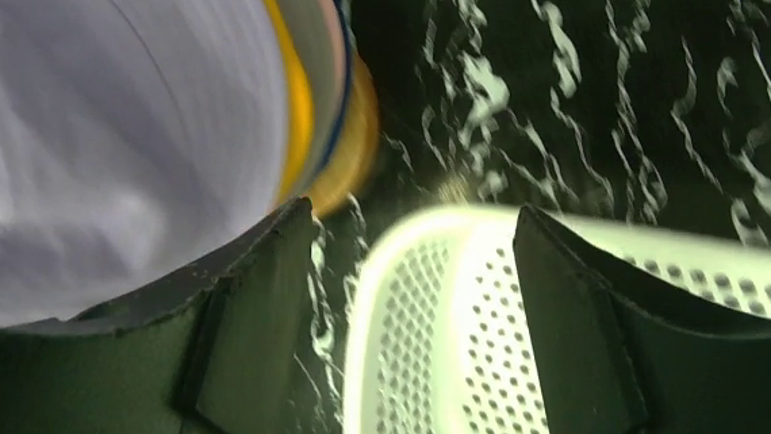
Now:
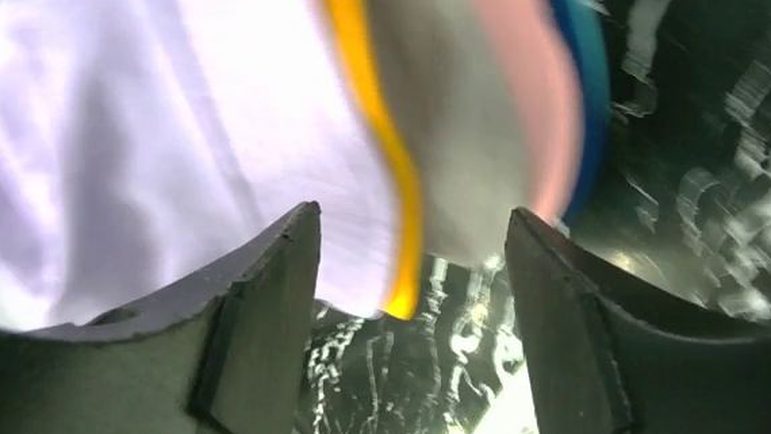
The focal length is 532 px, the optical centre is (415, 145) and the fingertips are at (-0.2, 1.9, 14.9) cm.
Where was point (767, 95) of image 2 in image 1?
[436, 38]
